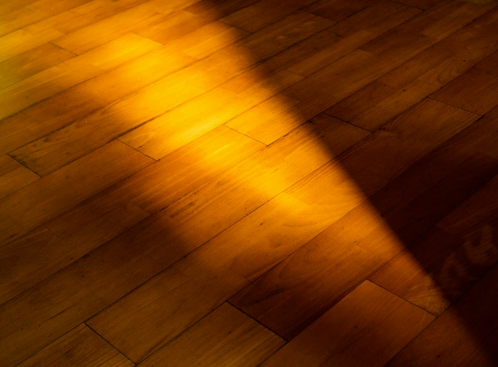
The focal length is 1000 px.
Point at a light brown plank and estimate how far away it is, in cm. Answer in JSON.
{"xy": [197, 215], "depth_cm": 151.6}
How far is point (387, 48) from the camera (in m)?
1.907
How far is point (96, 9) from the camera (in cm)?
219.1
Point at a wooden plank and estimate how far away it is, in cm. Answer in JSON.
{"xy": [159, 97], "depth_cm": 181.0}
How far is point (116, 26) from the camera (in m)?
2.098
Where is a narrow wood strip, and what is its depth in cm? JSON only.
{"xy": [352, 230], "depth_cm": 146.0}
